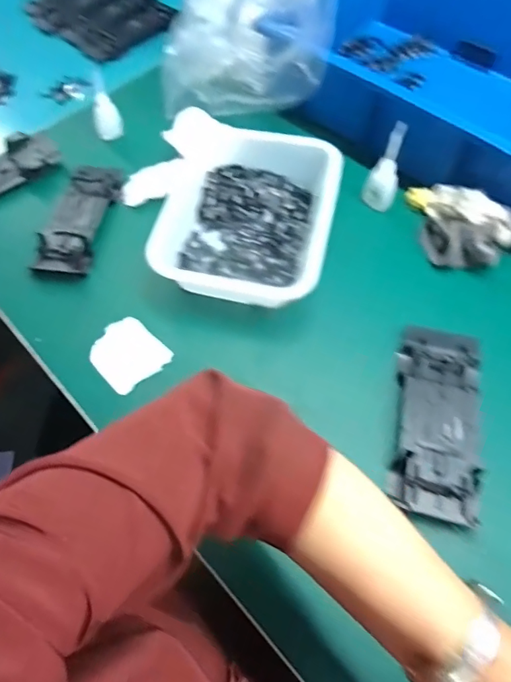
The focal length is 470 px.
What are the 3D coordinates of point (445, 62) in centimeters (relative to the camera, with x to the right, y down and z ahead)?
(29.3, -44.2, 78.2)

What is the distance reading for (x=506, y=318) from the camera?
1.979ft

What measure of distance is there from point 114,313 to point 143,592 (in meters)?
0.37

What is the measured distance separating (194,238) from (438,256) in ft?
0.96

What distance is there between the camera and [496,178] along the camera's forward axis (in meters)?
0.57

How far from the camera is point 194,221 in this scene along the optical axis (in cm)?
59.8

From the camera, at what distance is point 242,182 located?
62.6 centimetres

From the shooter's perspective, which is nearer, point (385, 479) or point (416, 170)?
point (385, 479)

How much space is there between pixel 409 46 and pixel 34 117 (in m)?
0.62

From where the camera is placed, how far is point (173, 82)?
0.68m

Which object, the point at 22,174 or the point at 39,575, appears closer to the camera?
the point at 39,575

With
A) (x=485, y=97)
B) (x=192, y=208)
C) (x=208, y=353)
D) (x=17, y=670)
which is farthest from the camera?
(x=485, y=97)

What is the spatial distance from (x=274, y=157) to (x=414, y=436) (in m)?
0.40

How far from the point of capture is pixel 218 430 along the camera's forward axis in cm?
27.5

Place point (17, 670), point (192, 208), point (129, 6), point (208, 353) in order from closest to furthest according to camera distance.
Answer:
point (17, 670) → point (208, 353) → point (192, 208) → point (129, 6)

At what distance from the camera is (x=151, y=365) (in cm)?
49.8

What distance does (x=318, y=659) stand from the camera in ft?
1.31

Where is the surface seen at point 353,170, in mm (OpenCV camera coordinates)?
(132, -238, 673)

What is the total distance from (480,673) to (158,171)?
587 mm

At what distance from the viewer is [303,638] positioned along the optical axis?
1.334ft

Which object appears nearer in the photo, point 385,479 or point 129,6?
point 385,479

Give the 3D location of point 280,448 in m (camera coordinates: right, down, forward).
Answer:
(0.013, 0.062, 0.282)

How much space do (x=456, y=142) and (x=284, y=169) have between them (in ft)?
0.67
